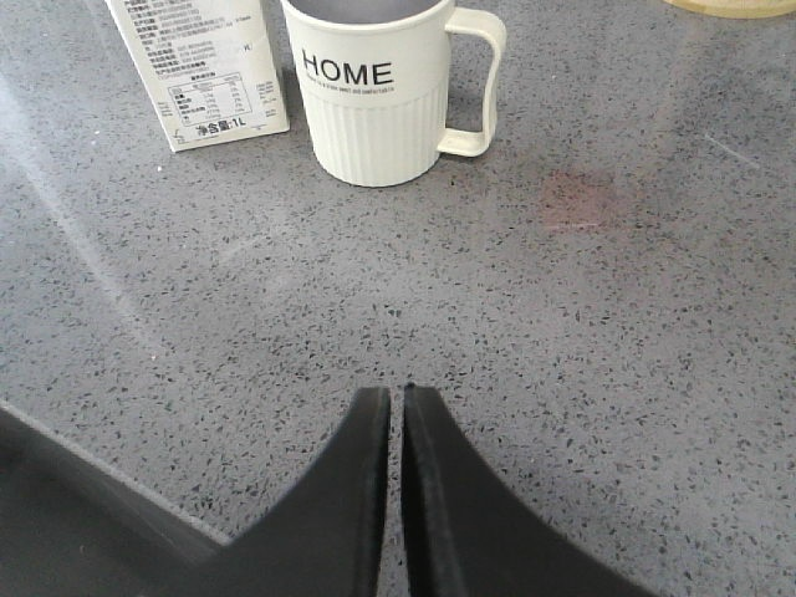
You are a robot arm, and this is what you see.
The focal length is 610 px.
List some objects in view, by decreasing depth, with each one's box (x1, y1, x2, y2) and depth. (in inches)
- white milk carton: [106, 0, 289, 152], 12.8 in
- white mug: [282, 0, 506, 187], 11.4 in

